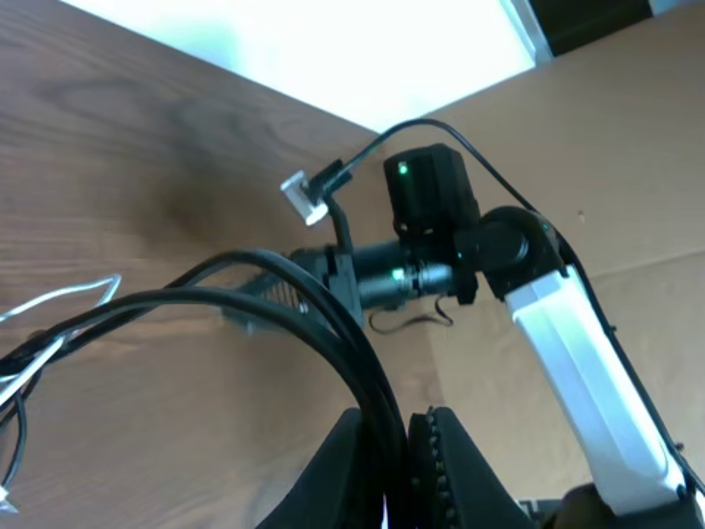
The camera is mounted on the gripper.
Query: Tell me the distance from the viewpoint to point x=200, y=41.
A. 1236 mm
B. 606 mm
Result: B
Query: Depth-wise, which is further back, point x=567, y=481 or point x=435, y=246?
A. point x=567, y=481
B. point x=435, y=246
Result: A
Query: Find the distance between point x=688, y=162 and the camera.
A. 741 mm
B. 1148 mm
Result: A
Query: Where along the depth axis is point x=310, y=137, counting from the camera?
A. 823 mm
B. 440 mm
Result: A
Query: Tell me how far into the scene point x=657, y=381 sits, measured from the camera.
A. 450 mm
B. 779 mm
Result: B
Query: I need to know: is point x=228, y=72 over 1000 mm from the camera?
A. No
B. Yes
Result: A
